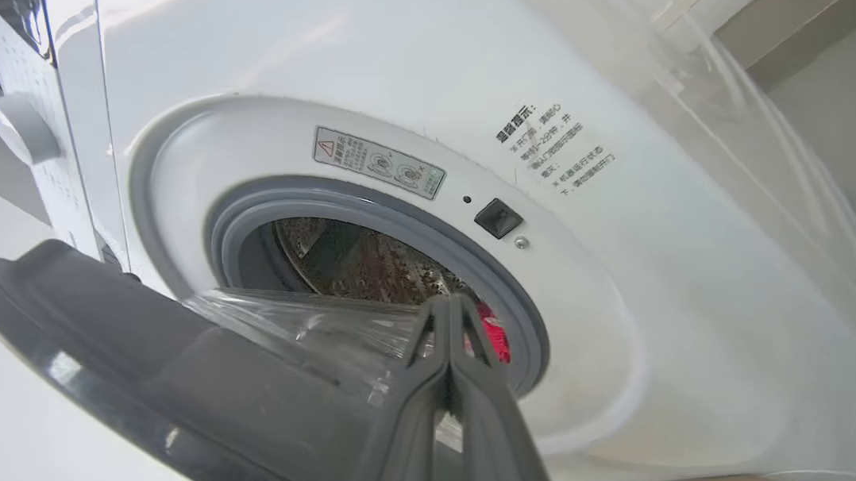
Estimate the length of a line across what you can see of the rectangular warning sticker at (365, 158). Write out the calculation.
Physical size: about 8.1 cm
Edge pixels: (315, 141), (441, 184)
Size in pixels = sqrt((441 - 315)^2 + (184 - 141)^2) = 133 px
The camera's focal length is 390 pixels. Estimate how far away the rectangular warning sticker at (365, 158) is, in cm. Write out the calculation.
Distance from the camera = focal length * physical size / size in pixels = 390 * 8.1 / 133 = 23.8 cm
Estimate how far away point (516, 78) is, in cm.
15.8
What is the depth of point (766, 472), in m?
0.325
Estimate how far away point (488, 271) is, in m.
0.272
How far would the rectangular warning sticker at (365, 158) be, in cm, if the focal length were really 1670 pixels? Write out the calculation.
Distance from the camera = focal length * physical size / size in pixels = 1670 * 8.1 / 133 = 101.7 cm
